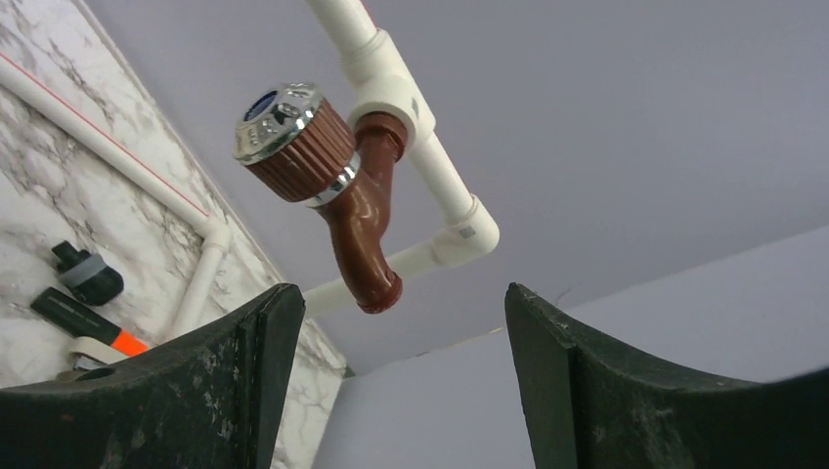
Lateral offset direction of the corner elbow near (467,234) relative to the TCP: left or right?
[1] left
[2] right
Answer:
2
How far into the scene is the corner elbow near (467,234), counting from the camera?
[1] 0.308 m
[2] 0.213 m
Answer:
1
